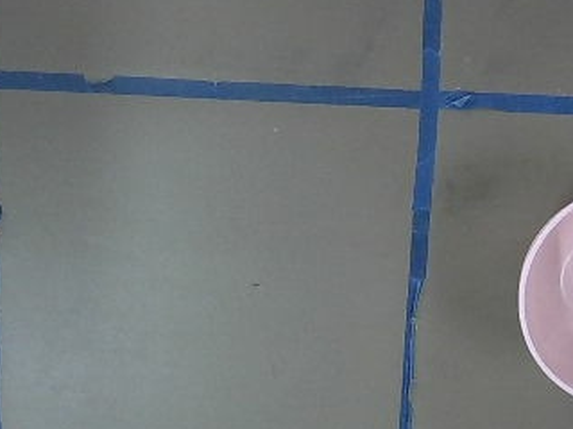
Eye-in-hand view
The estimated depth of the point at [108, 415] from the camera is 0.49 m.
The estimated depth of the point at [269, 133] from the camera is 0.47 m.
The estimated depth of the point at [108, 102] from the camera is 0.47 m.
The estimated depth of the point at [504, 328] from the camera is 0.47 m.
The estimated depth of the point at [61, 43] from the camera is 0.47 m.
